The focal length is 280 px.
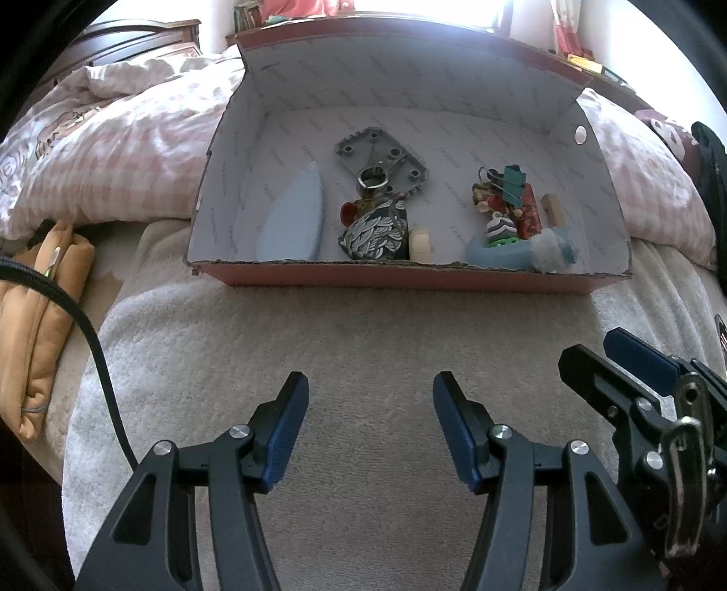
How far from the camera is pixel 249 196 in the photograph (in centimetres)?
18.1

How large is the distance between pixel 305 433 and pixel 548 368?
0.139 meters

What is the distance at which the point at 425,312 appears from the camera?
0.159m

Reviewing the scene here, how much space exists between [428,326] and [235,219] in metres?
0.148

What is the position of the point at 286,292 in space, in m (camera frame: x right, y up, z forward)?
(-0.051, 0.008, 0.165)

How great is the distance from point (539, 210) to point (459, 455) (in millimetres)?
191

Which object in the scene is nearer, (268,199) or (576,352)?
(576,352)

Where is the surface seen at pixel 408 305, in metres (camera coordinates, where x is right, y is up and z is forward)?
(0.022, 0.000, 0.161)

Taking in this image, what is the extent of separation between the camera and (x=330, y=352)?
14.5cm

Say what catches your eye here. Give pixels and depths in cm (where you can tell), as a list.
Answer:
- beige towel (363, 345): 14.7 cm
- teal binder clip (513, 181): 15.1 cm
- orange bag (36, 318)
- grey metal plate (381, 157): 18.1 cm
- pink cardboard box (409, 277): 13.8 cm
- pink checked quilt (113, 150)

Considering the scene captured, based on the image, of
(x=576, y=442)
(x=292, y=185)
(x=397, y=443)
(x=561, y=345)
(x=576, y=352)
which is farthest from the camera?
(x=292, y=185)

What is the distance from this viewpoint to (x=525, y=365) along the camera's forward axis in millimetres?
139

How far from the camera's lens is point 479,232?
0.576 ft

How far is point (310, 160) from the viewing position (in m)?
0.186

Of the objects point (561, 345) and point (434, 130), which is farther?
point (434, 130)

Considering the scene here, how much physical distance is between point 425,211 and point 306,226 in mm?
79

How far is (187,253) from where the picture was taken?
0.409ft

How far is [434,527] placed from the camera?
9.3cm
